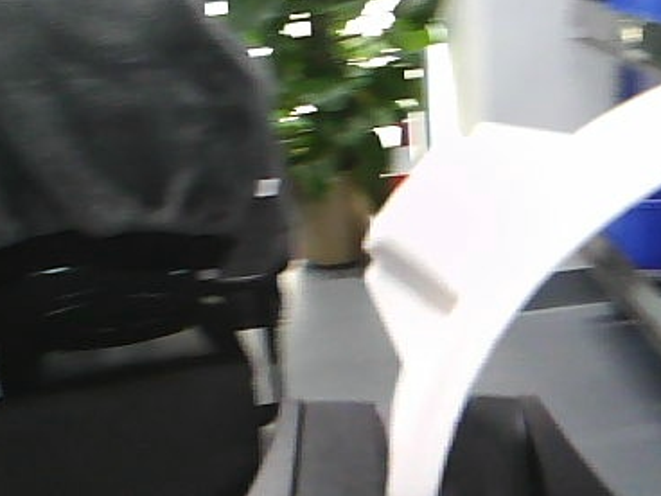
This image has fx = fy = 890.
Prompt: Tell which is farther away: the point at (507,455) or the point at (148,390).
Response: The point at (148,390).

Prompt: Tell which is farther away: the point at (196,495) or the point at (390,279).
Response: The point at (196,495).

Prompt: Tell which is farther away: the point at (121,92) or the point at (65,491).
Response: The point at (121,92).

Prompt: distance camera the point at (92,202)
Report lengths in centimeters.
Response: Approx. 156 centimetres.

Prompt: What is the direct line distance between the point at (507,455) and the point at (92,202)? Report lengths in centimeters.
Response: Approx. 154 centimetres.

